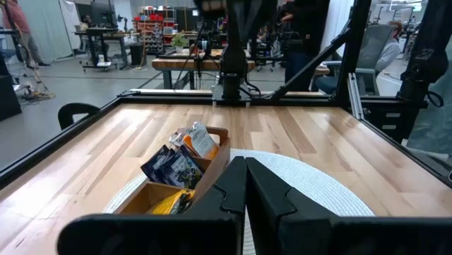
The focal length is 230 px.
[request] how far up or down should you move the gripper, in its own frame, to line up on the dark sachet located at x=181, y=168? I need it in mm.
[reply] Down by 108 mm
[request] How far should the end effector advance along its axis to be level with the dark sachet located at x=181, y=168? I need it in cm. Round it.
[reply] Around 19 cm
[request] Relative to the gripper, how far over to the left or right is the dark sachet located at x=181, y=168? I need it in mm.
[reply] Left by 78 mm
